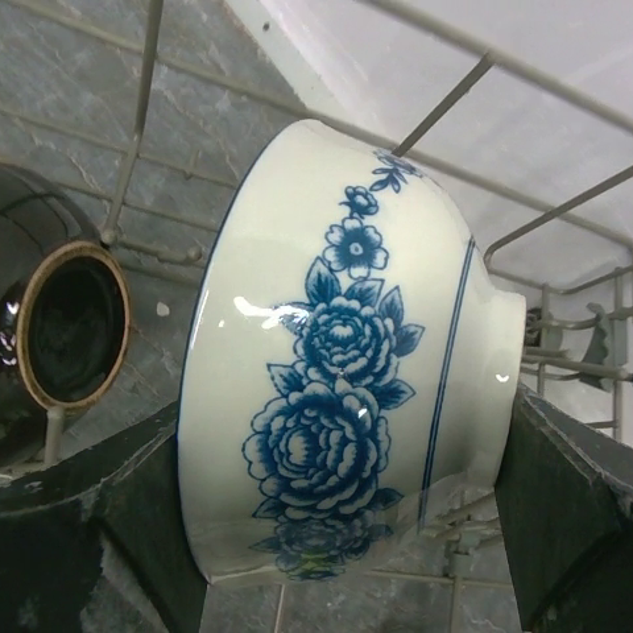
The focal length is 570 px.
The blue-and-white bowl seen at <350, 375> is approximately sixty-four millimetres in width.
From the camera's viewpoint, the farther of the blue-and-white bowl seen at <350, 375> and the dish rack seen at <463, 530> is the dish rack.
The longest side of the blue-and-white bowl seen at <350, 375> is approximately ninety millimetres.
